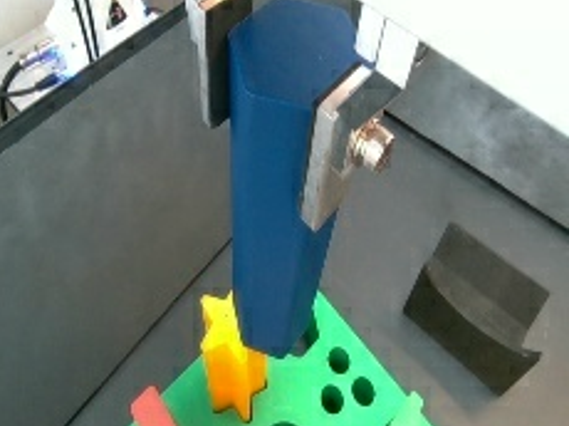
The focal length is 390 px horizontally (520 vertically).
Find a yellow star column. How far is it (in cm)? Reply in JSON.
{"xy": [236, 372], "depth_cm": 31.0}
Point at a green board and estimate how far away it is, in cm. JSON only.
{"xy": [342, 397], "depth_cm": 37.3}
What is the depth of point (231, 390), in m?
0.34
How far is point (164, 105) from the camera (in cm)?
46.4
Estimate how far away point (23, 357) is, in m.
0.38
